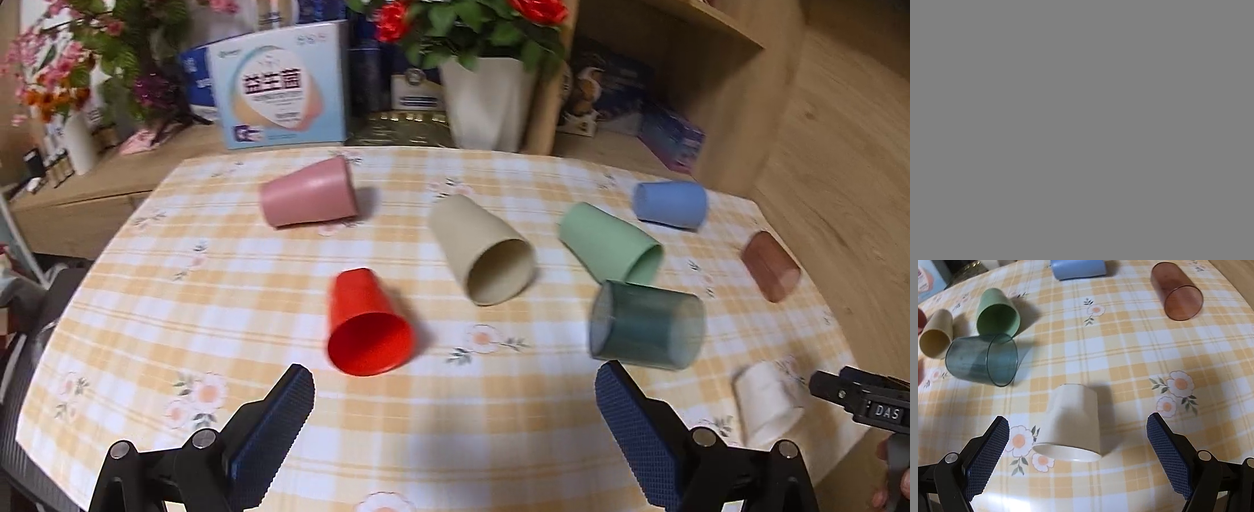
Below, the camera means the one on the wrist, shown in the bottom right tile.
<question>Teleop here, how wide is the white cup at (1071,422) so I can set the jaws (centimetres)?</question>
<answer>5.2 centimeters</answer>
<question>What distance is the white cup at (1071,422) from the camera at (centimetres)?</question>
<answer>15.7 centimeters</answer>
